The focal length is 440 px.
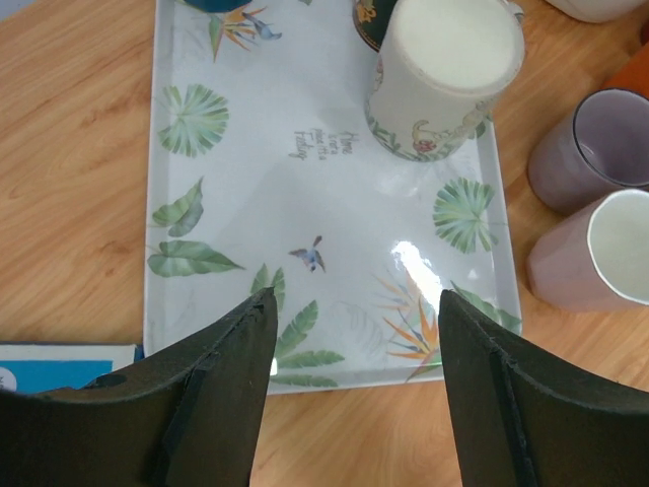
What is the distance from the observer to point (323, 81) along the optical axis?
1.373 feet

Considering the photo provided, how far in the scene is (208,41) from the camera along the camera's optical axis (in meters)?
0.424

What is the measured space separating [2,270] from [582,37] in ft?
1.970

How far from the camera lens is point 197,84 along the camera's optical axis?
0.413m

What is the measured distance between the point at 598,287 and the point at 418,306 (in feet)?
0.464

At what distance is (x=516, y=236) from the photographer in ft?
1.303

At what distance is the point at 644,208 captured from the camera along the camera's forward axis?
0.977 feet

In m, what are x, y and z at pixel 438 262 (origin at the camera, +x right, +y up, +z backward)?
(0.102, -0.017, -0.383)

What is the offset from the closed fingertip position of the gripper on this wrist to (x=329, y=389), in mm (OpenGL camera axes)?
(-7, -94, -191)

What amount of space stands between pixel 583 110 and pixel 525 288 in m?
0.160

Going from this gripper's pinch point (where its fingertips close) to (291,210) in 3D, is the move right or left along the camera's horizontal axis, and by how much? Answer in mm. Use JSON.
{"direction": "left", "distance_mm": 39}

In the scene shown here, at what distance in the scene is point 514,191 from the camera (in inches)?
16.09

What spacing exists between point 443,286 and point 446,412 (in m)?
0.106

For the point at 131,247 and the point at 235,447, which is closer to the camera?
the point at 235,447

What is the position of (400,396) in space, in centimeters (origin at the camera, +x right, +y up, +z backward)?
(6.3, -12.7, -35.9)

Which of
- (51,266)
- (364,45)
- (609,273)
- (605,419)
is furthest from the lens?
(364,45)

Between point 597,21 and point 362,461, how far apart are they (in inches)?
19.65

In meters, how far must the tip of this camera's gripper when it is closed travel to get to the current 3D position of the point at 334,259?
0.230

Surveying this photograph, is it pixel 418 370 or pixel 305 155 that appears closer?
pixel 418 370

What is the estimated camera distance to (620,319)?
38.3 centimetres

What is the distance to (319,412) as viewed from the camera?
1.162 ft

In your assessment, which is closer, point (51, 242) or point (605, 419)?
point (605, 419)

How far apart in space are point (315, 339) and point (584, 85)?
1.255 feet

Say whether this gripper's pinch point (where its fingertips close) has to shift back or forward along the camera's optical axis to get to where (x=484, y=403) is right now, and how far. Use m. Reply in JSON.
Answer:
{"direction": "back", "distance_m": 0.055}

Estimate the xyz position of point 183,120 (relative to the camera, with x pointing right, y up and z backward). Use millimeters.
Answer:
(-125, 110, -403)

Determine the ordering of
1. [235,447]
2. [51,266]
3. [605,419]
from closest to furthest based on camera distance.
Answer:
1. [605,419]
2. [235,447]
3. [51,266]

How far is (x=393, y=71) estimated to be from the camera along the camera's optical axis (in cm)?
32.1
